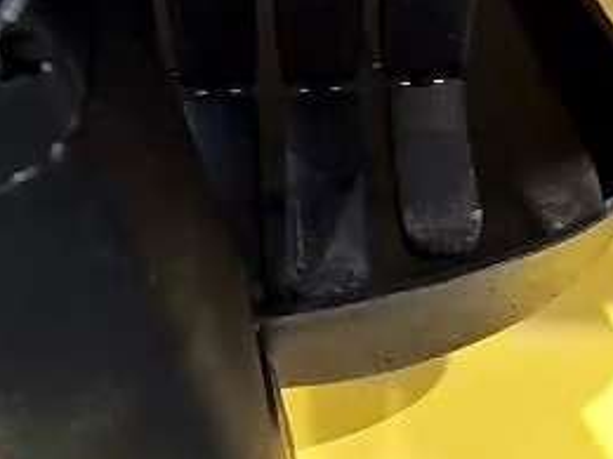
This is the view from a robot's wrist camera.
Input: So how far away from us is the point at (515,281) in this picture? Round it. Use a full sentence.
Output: The point at (515,281) appears at a camera distance of 4 inches.
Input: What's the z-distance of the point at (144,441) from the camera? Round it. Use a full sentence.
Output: The z-distance from the camera to the point at (144,441) is 3 inches.
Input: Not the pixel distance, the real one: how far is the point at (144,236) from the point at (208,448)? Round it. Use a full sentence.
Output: The point at (144,236) and the point at (208,448) sit about 1 inch from each other.
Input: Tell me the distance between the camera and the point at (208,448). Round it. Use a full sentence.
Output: Looking through the camera, the point at (208,448) is about 3 inches away.
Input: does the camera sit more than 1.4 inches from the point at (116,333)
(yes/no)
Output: Yes
